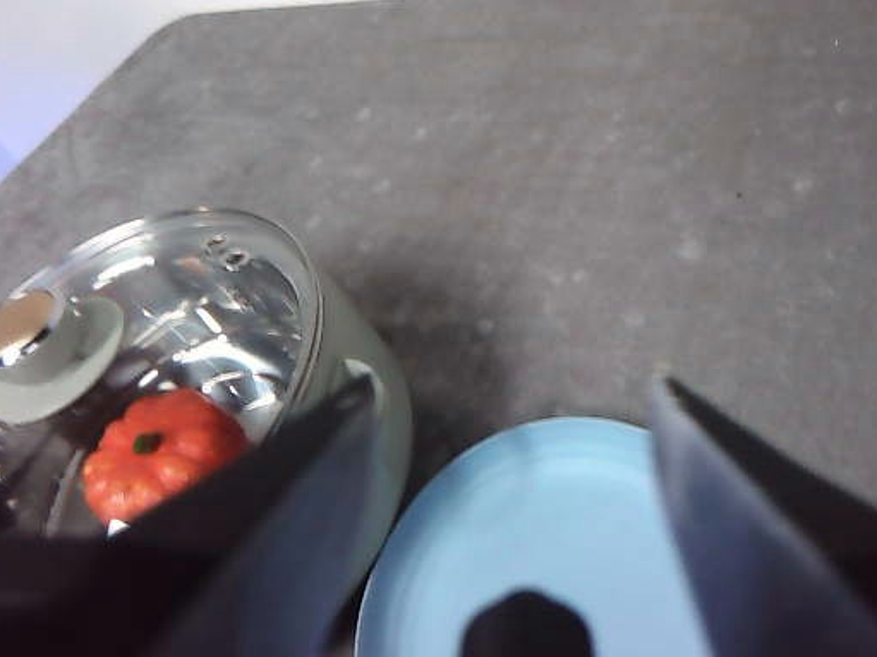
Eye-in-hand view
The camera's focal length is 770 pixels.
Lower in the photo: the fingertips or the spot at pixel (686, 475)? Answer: the spot at pixel (686, 475)
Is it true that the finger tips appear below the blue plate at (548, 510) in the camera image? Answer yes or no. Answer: no
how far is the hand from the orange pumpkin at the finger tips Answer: approximately 321mm
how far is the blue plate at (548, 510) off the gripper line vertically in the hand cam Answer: 214mm down
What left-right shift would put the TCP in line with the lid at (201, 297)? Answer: 188mm to the left
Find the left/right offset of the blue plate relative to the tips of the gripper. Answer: 19mm to the right
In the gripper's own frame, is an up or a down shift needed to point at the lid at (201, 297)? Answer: down
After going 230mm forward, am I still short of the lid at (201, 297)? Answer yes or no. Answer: yes
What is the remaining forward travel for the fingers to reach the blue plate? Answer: approximately 223mm
